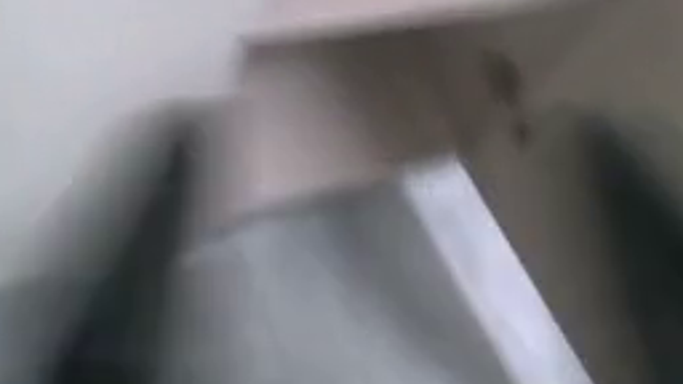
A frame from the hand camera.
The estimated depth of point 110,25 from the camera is 18.3 in.
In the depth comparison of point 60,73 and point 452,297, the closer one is point 60,73.
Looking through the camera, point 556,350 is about 41.8 in away.
